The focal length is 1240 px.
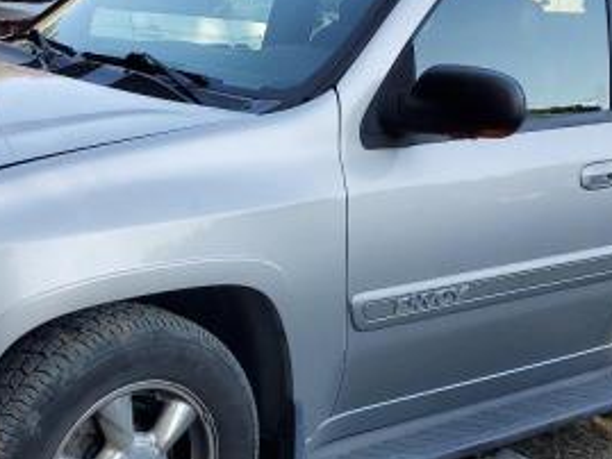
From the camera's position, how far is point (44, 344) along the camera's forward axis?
266 cm

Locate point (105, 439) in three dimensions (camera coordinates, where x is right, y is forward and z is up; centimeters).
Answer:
(-46, 283, -49)

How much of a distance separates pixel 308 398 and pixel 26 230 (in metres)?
0.98

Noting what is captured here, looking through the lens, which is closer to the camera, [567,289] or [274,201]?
[274,201]

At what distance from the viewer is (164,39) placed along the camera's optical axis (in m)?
3.69

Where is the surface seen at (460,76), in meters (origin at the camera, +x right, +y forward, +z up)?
(0.39, 3.14, 0.38)

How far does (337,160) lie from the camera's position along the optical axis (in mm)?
3154

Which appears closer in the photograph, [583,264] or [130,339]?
[130,339]

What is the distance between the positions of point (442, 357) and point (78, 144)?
1.27 m

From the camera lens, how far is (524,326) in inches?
147

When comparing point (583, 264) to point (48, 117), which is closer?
point (48, 117)

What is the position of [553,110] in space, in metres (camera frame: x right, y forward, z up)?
(0.74, 3.76, 0.36)

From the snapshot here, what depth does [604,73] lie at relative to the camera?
395 cm

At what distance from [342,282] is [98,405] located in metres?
0.75

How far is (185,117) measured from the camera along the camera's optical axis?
3.10 metres

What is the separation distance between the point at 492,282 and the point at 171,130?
1098mm

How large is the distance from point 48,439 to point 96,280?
359 millimetres

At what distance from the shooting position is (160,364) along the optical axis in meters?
2.80

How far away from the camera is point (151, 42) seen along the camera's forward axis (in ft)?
12.1

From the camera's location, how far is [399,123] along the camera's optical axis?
324 centimetres

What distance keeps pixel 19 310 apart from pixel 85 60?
1.30 m
